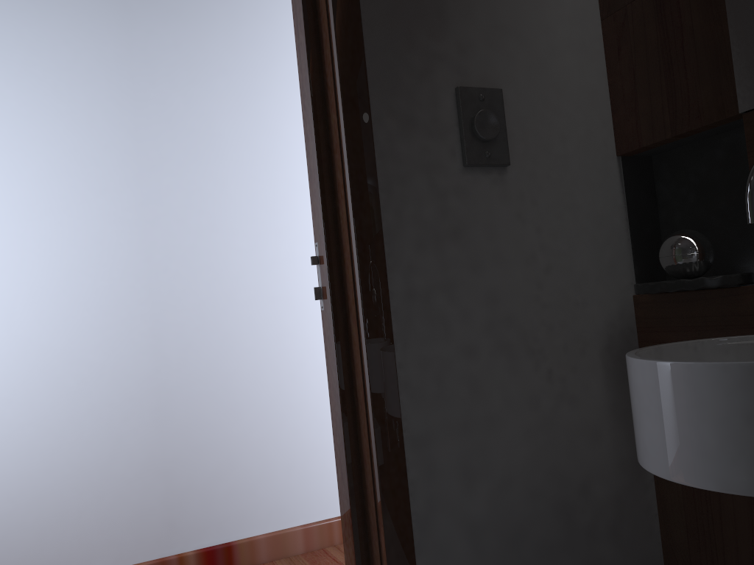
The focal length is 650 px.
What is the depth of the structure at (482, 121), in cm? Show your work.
Edge pixels: (478, 87), (487, 166)
Actual size ≈ 16.4 cm
Size in the image = √((487 − 478)² + (166 − 87)²) = 80 px
Depth = focal length × actual size / size in the image = 650 × 16.4 / 80 = 133.2 cm
